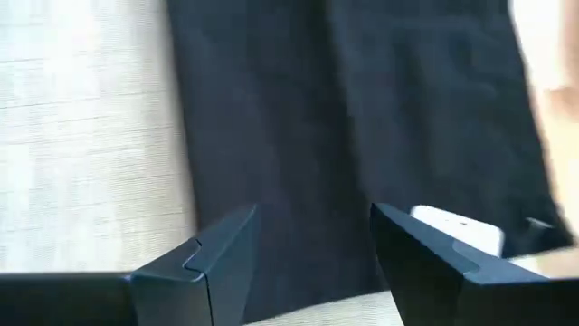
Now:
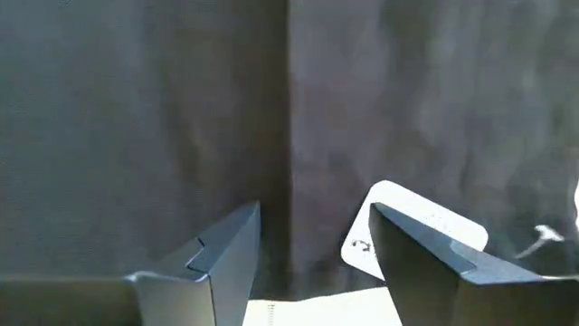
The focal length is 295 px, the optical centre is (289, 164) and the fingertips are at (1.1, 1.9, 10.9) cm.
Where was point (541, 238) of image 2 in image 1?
[531, 227]
